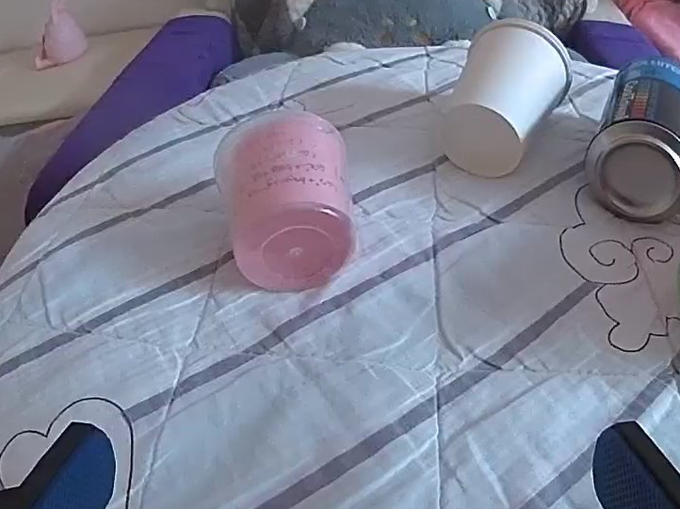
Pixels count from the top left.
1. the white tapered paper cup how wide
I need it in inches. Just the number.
2.2
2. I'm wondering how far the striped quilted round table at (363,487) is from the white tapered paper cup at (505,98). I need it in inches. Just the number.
8.7
